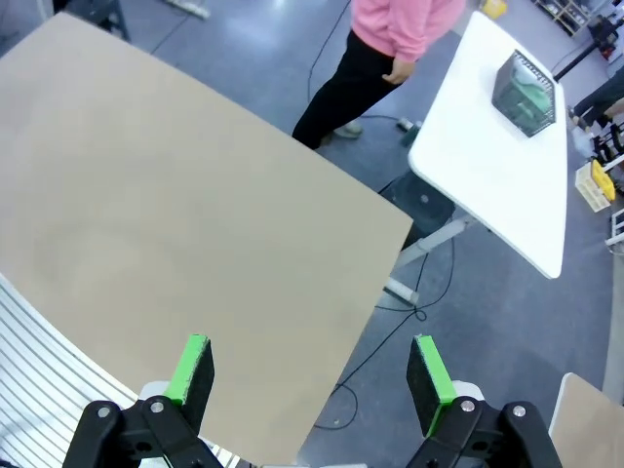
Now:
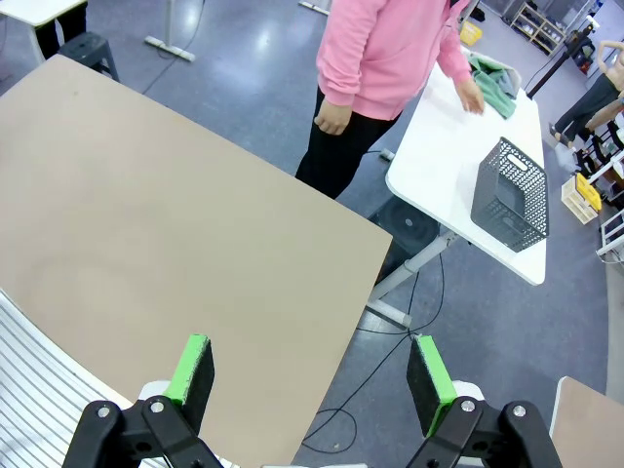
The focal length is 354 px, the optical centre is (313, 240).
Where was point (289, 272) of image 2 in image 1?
[303, 257]
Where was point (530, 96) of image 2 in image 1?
[557, 79]
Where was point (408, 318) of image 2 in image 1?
[415, 295]
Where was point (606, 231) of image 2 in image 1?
[617, 222]
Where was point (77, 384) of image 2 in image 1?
[78, 367]
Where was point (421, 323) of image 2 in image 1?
[428, 300]
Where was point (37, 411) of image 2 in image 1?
[36, 394]
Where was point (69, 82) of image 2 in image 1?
[72, 43]
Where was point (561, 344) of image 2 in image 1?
[563, 332]
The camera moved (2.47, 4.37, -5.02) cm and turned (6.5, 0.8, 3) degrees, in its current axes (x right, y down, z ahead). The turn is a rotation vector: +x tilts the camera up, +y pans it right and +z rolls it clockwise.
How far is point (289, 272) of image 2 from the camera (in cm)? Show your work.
In image 1: (303, 257)
Lens distortion: small
Without the rotation = (303, 257) rotated by (-6.5, -0.8, -3) degrees = (300, 298)
Shift in y = 298 - 272 = 26 px
Pixels from centre = 298 - 240 = 58 px
Depth = (focal length * move down - pixels from centre * move ahead) / shift = (354 * 4.37 - 58 * (-5.02)) / 26 = (1546.98 - (-291.16)) / 26 = 1838.14 / 26 = 70.7 cm
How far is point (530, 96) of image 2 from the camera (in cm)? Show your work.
In image 1: (557, 79)
Lens distortion: too large to triangulate
Depth by eye: about 148.3 cm
